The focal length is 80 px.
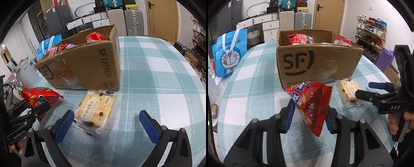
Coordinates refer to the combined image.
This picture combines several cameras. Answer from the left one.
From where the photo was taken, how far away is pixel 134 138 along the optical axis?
4.10 inches

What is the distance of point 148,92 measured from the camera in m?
0.151

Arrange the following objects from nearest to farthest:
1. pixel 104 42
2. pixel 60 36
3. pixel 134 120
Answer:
pixel 104 42
pixel 134 120
pixel 60 36

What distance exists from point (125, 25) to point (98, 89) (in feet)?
5.969

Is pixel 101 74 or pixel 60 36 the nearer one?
pixel 101 74

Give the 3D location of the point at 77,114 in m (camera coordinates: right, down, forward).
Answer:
(-0.054, 0.047, 0.134)

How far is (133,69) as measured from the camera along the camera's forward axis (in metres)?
0.203

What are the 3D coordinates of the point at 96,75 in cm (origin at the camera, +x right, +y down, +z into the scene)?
(-1.7, -2.3, 13.8)

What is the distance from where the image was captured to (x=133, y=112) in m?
0.132

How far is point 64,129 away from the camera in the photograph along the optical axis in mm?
74

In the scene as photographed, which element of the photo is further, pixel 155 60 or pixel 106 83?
pixel 155 60

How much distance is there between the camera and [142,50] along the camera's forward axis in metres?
0.270

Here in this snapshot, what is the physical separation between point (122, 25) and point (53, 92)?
1850 millimetres

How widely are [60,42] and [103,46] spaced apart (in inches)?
9.61

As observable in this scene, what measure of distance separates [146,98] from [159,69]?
0.374 feet

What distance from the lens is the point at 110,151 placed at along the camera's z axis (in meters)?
0.097

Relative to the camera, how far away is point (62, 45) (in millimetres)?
157
